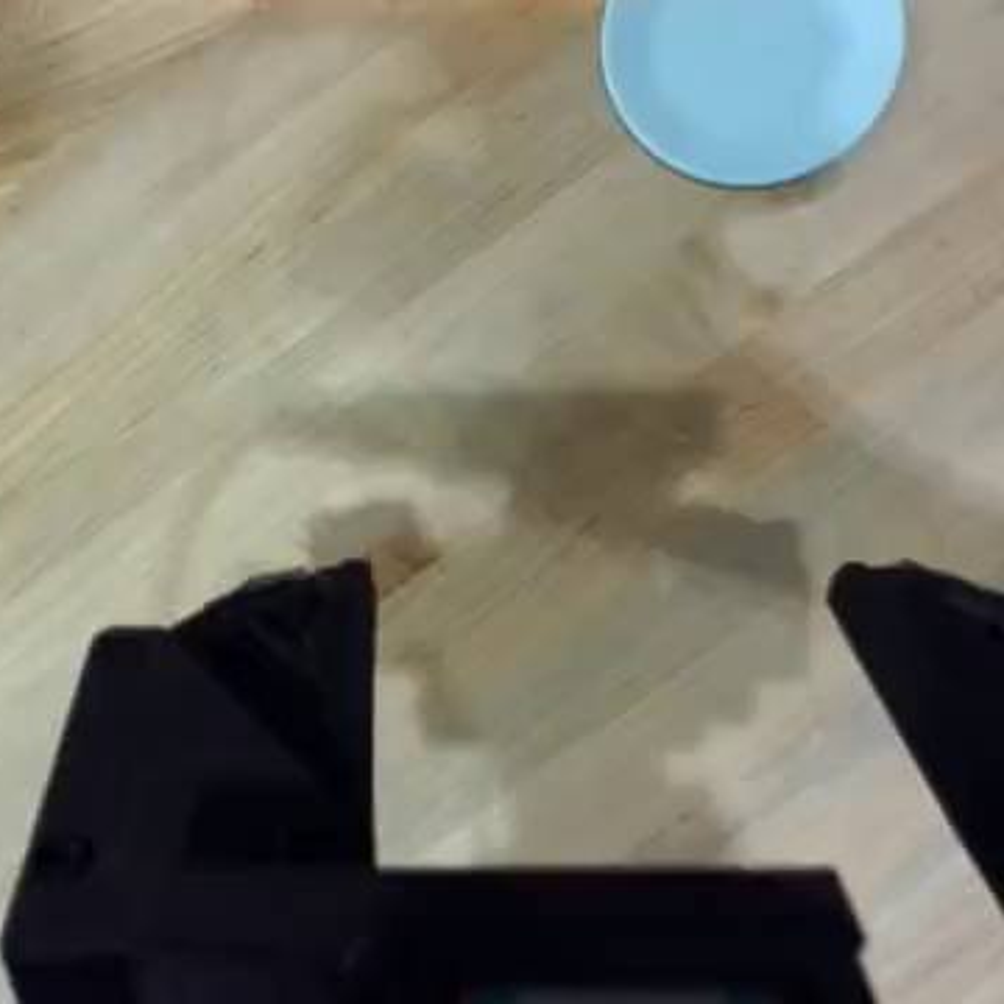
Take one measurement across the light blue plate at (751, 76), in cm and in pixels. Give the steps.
Actual size ≈ 10.6 cm
Edge pixels: (609, 94), (891, 94)
Size in pixels = 891 − 609 = 282 px
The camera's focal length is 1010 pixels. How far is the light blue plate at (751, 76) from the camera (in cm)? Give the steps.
Distance = focal length × actual size / size in pixels = 1010 × 10.6 / 282 = 38.0 cm
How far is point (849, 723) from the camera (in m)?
0.40
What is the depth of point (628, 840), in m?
0.40
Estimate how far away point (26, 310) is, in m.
0.42
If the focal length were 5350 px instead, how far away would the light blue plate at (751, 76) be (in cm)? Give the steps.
Distance = focal length × actual size / size in pixels = 5350 × 10.6 / 282 = 201.1 cm
